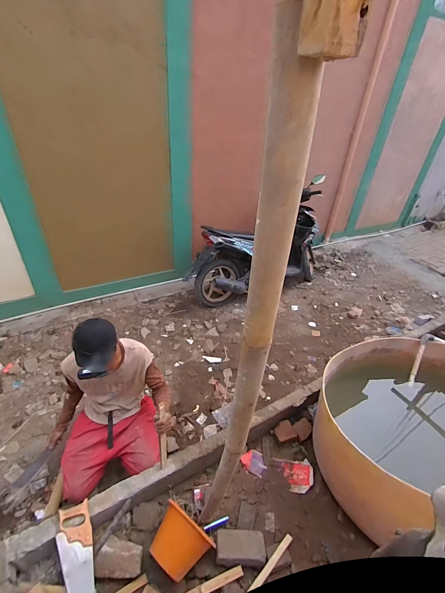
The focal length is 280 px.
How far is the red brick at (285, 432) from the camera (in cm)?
162.9
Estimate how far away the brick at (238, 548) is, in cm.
116.1
